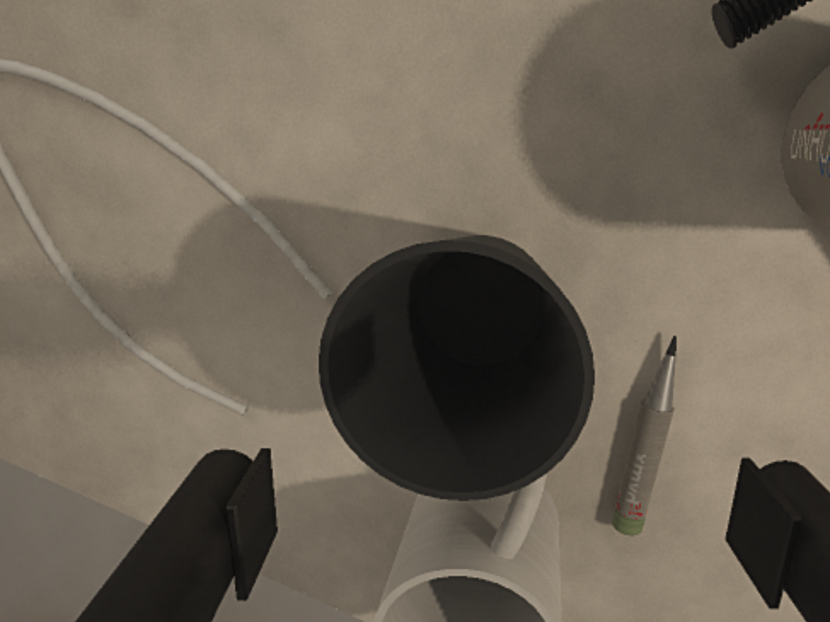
<question>For alignment with the mug located at x=474, y=621, how should the TCP move sideways and vertically in the tool frame?</question>
<answer>0.2 cm left, 15.0 cm down</answer>
<question>Would the gripper have to move left or right to meet the marker located at x=646, y=449?</question>
<answer>Right</answer>
<question>I need the distance from the fingertips to the cup located at x=457, y=368.</question>
<answer>16.2 cm</answer>
